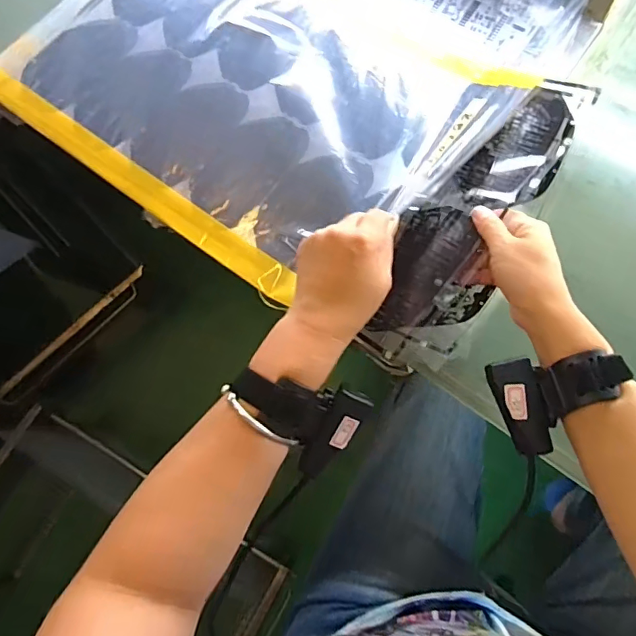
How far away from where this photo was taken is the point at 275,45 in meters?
0.577

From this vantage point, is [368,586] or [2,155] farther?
[2,155]

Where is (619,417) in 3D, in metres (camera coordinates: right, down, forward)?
(0.204, 0.067, 0.320)

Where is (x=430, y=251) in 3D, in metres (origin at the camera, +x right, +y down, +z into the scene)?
(0.113, -0.068, 0.479)

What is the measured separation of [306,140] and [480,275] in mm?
252

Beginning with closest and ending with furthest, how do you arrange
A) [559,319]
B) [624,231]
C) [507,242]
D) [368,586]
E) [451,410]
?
[559,319], [507,242], [624,231], [368,586], [451,410]

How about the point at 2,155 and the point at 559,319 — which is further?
the point at 2,155

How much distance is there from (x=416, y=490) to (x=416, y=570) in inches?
2.97

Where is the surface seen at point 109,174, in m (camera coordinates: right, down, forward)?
(-0.222, -0.162, 0.578)

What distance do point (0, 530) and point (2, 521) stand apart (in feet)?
0.053

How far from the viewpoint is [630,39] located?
510 mm

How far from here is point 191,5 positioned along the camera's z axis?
61.8 centimetres

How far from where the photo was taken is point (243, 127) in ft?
1.892

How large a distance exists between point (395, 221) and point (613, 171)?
0.872 ft

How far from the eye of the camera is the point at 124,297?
1146 millimetres

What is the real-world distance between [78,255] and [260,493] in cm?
93.1

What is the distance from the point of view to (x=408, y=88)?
530mm

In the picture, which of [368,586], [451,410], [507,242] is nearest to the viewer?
[507,242]

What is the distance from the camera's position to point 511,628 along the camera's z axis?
0.471 meters

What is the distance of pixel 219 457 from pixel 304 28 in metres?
0.497

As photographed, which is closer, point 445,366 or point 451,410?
point 445,366

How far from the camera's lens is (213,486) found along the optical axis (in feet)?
1.233

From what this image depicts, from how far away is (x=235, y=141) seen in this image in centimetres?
57.5
